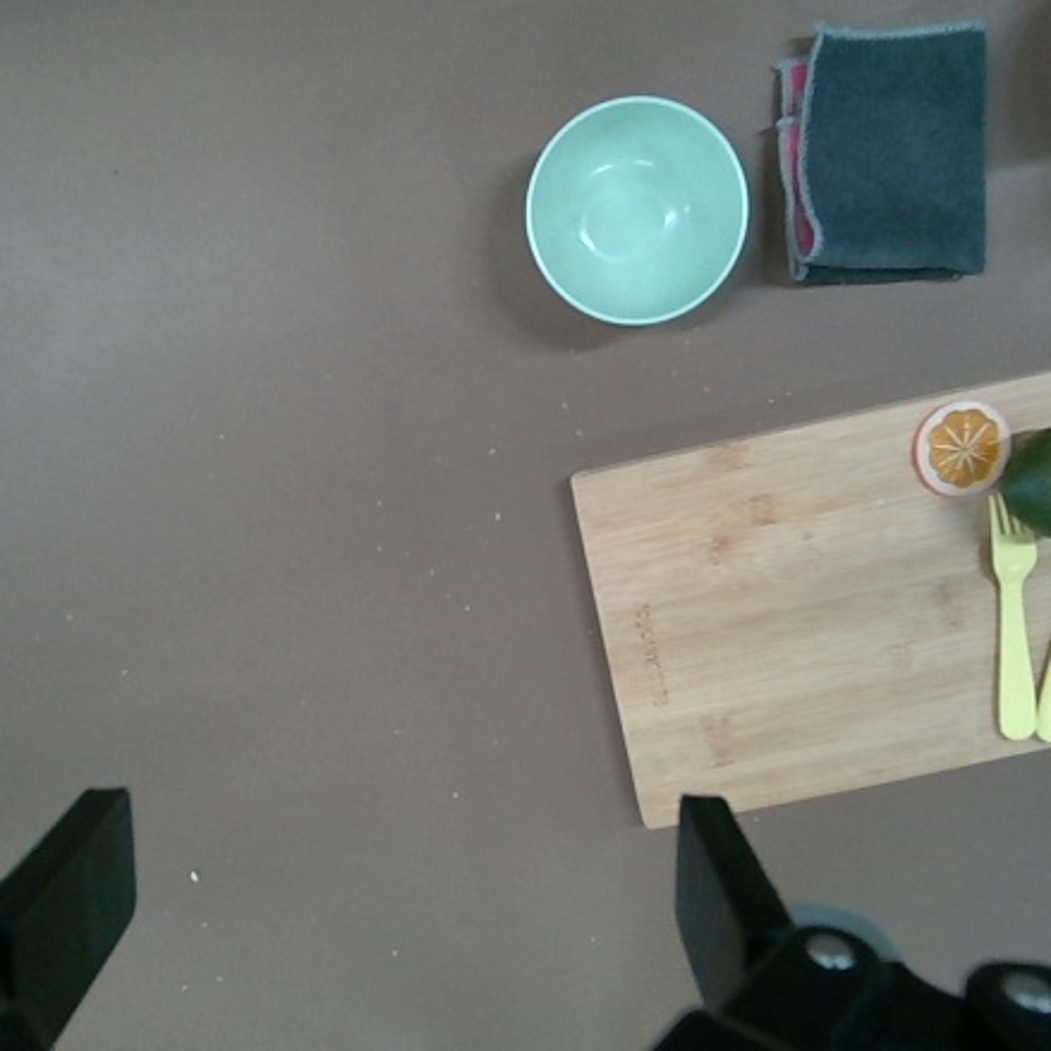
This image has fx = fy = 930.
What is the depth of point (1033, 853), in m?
0.606
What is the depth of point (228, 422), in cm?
57.6
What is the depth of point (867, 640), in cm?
57.3
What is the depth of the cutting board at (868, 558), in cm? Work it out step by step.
Actual size ≈ 23.8 cm
Edge pixels: (838, 417), (914, 776)
Apparent size = √((914 − 838)² + (776 − 417)²) = 367 px
Distance from the camera = focal length × actual size / apparent size = 930 × 23.8 / 367 = 60.3 cm
